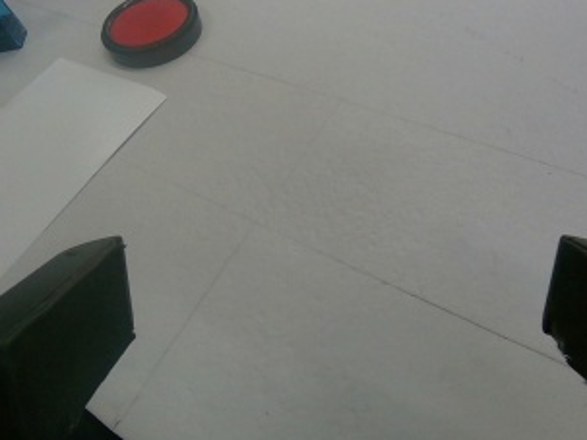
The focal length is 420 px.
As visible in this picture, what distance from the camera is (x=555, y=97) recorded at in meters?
0.224

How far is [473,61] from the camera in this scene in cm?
24.6

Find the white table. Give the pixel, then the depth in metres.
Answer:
(429, 167), 0.212 metres

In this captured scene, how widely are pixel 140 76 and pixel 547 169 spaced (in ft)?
0.812

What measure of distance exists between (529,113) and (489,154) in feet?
0.119

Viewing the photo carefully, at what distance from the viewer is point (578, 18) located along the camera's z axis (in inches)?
9.90

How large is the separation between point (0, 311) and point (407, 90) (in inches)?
8.92

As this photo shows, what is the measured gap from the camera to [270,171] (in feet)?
0.736

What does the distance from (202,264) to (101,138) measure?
0.375ft

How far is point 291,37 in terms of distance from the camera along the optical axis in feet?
0.916

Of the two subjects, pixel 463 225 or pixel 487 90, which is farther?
pixel 487 90

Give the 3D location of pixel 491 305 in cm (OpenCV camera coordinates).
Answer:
(8.2, 3.5, 17.2)

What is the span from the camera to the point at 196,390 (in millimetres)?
172

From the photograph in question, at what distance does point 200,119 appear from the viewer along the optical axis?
25.2cm

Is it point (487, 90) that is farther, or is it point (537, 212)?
point (487, 90)

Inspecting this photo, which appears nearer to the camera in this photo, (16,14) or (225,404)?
(225,404)

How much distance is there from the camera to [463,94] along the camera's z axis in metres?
0.234

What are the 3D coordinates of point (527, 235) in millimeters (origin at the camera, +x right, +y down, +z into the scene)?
(105, 7, 186)
